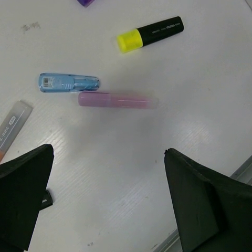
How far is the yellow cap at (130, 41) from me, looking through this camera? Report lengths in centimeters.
Close to 30.0 centimetres.
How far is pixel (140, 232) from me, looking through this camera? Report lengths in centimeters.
Close to 32.9 centimetres.
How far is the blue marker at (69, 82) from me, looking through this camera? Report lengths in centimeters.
Close to 28.9 centimetres.
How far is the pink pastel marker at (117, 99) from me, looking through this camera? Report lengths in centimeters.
Close to 29.9 centimetres.
